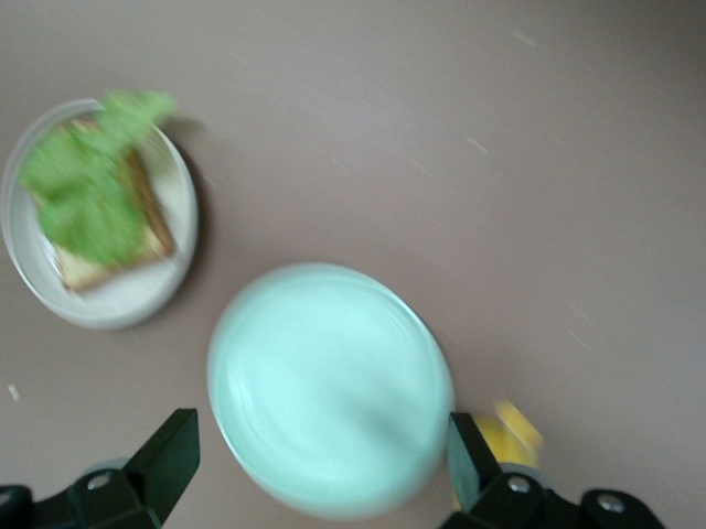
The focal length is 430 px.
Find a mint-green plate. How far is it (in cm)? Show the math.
Pixel: (332, 393)
Edge pixels: (262, 277), (398, 503)
Apparent size = √((398 − 262)² + (503 − 277)²) = 264 px
Real size ≈ 23.0 cm
Distance = focal length × real size ÷ apparent size = 430 × 23.0 ÷ 264 = 37.5 cm
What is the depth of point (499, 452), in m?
0.317
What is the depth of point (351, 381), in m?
0.365
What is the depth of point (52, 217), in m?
0.371
